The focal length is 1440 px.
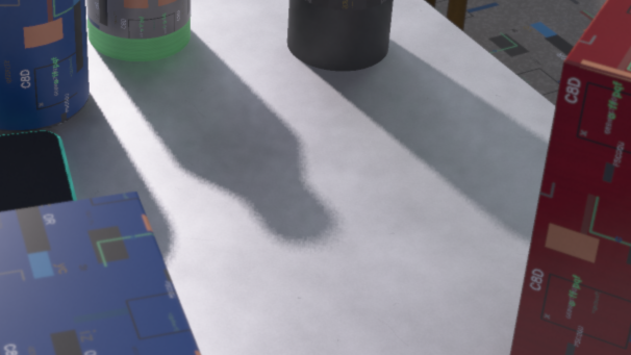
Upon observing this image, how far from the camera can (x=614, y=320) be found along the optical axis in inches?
19.03

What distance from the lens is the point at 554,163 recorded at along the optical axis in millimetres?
461

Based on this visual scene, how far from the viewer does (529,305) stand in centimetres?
49.7

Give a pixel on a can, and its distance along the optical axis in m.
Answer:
(14, 8), 0.706 m

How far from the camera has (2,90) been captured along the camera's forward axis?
2.407ft

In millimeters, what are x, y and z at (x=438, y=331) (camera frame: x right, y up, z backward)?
(55, -69, -650)

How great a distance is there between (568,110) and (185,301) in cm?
26.0

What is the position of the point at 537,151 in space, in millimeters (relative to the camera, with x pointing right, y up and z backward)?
(118, 14, -769)

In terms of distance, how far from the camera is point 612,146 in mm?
448

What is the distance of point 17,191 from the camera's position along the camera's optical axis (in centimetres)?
70.1

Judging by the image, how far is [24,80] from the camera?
73.2cm

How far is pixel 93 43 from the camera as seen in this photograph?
32.58 inches

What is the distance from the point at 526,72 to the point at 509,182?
1738 mm
